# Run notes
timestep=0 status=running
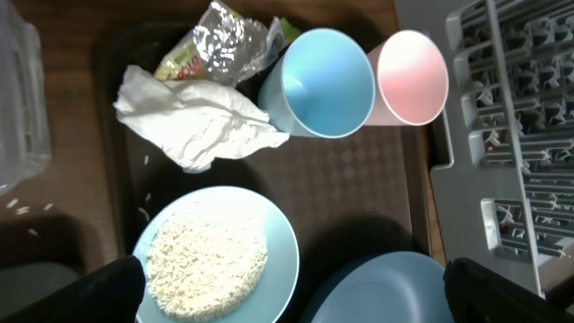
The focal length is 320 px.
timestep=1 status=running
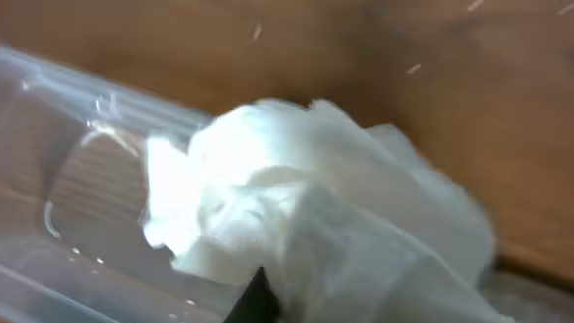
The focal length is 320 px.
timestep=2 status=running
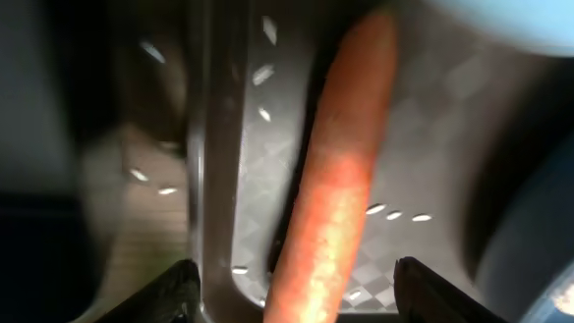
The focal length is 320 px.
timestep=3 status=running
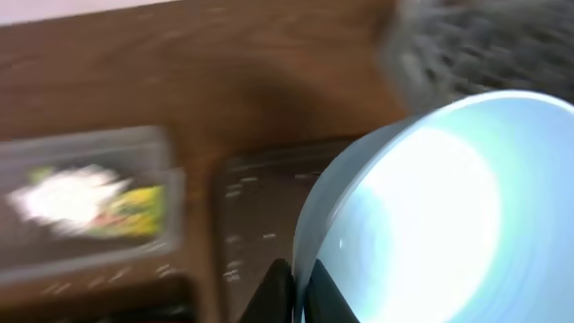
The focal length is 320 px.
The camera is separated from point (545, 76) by 50.1 cm.
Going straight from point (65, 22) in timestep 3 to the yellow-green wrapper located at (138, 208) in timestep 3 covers 34.1 cm.
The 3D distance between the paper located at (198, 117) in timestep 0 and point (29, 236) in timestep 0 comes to 14.1 cm.
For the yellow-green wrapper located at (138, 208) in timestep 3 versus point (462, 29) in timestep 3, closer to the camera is the yellow-green wrapper located at (138, 208) in timestep 3.
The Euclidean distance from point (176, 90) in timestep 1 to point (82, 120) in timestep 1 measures 8.7 cm.
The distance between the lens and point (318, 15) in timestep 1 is 30.6 cm.
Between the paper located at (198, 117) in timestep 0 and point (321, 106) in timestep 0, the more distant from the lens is point (321, 106) in timestep 0.
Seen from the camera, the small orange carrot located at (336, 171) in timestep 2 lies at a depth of 9.8 cm.
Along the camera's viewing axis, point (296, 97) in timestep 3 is 48.3 cm out.
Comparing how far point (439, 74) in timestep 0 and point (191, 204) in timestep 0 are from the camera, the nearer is point (191, 204) in timestep 0.
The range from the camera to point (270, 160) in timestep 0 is 29.2 cm.
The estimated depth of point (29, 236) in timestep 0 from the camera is 22.4 cm.
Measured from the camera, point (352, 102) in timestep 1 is 28.3 cm away.
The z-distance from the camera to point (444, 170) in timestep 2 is 12.2 cm.
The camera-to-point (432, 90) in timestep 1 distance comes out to 28.0 cm.
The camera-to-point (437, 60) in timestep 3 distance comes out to 50.5 cm.
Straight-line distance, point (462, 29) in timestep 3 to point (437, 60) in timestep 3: 7.5 cm.
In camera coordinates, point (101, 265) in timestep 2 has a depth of 13.3 cm.
